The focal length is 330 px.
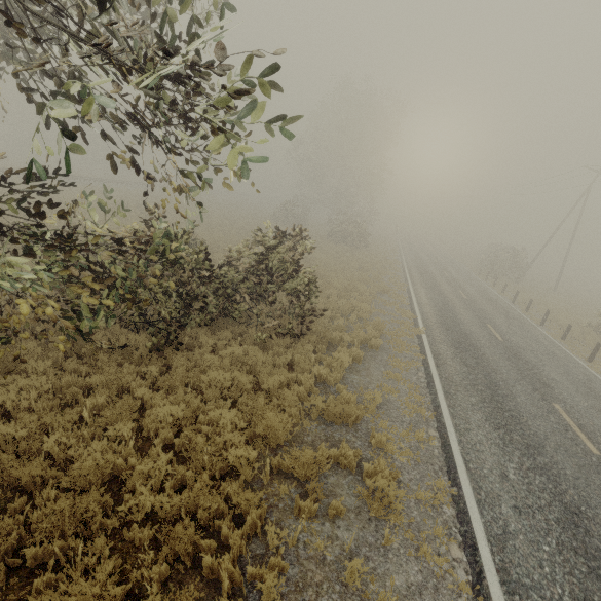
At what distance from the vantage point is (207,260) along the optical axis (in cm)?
869

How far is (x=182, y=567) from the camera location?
4237 millimetres

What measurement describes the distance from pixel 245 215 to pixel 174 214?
1125cm

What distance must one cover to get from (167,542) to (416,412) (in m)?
6.53

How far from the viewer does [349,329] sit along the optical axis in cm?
1317

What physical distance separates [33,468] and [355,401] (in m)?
6.09

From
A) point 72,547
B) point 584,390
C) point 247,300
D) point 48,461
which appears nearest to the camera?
point 72,547

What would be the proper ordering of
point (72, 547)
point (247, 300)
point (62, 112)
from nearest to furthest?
point (62, 112) → point (72, 547) → point (247, 300)

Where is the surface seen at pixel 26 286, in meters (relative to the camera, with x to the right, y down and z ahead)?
(-3.79, -0.19, 4.52)

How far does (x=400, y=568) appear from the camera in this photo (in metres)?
4.76

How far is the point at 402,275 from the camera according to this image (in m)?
25.9

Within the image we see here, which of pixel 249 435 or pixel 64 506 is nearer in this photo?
pixel 64 506

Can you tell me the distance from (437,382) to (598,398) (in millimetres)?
6290

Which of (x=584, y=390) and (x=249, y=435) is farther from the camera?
(x=584, y=390)

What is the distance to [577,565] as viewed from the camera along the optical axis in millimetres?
5157

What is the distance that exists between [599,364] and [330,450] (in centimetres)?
1606

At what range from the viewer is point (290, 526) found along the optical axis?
5011mm

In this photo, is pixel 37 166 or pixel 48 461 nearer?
pixel 37 166

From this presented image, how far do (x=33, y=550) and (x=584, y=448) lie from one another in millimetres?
11241

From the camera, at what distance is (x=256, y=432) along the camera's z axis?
643 cm

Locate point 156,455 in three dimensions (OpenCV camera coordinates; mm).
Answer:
(-2513, 2716, 5665)
